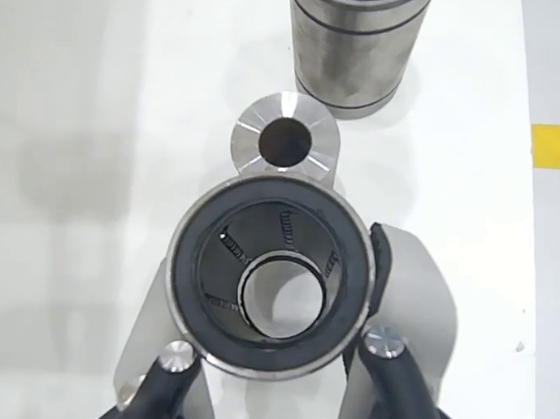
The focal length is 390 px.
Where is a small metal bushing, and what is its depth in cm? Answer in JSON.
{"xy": [286, 139], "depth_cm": 13.4}
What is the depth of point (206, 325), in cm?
9.3
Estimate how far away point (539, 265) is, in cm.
73.6
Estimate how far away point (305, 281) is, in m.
0.175
